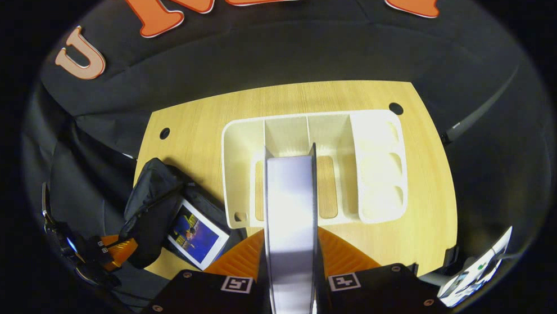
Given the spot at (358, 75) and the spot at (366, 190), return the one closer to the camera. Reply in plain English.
Should be the spot at (366, 190).
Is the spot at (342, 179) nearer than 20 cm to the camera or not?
no
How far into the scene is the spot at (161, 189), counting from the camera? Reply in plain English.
It's roughly 44.2 cm from the lens.
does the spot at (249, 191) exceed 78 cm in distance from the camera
no
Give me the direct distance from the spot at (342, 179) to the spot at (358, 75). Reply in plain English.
Close to 37.4 cm.
